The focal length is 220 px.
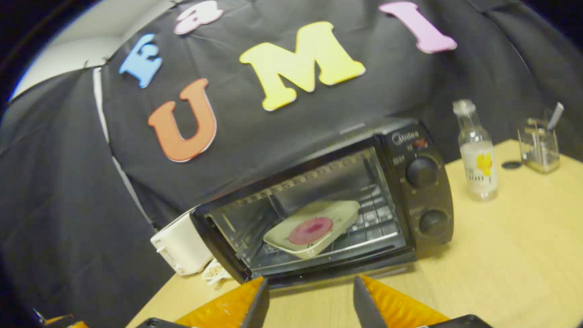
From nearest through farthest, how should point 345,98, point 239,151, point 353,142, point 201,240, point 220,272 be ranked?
point 353,142 < point 220,272 < point 201,240 < point 345,98 < point 239,151

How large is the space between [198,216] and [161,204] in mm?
684

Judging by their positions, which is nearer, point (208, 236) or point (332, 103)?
point (208, 236)

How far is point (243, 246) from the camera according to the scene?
30.0 cm

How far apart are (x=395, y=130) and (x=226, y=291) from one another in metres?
0.439

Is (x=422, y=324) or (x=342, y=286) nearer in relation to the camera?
(x=422, y=324)

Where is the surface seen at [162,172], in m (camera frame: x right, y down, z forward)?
(-0.527, 0.017, 0.773)

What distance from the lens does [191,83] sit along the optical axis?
2.369 feet

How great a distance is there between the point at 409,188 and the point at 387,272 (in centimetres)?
14.6

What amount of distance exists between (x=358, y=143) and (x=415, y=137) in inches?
2.45

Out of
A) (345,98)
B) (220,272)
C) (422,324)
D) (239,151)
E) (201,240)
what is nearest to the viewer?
(422,324)

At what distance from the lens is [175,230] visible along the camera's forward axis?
18.77 inches

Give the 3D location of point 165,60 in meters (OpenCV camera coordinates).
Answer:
(-0.550, -0.538, 0.715)

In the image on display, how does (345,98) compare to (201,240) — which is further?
(345,98)

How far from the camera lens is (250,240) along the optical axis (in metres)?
0.319

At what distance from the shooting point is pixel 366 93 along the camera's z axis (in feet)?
2.043

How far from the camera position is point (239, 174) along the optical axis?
742 millimetres

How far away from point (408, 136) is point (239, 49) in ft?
2.430

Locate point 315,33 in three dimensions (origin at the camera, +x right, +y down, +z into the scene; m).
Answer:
(0.072, -0.536, 0.636)

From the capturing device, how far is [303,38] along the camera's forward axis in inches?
25.50

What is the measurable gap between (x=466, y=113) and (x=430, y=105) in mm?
371

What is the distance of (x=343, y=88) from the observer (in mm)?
638

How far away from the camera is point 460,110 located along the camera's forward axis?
26.8 centimetres
